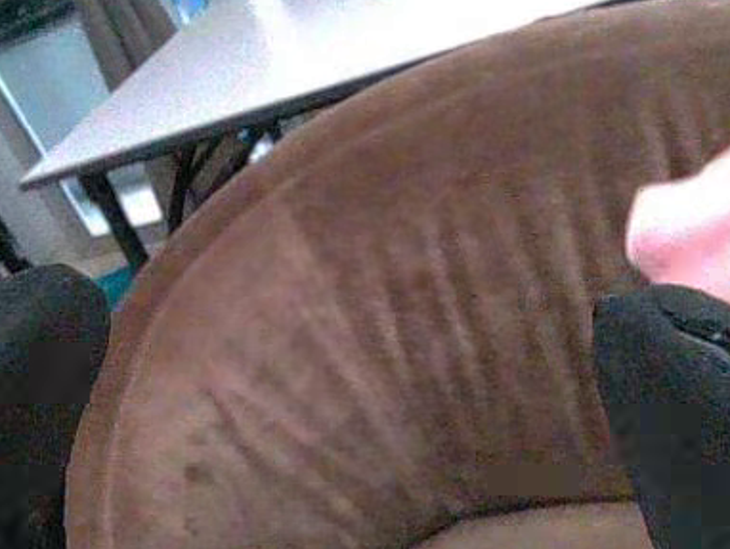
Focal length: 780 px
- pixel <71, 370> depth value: 9 cm
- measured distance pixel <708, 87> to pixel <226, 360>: 41 cm
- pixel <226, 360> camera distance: 63 cm
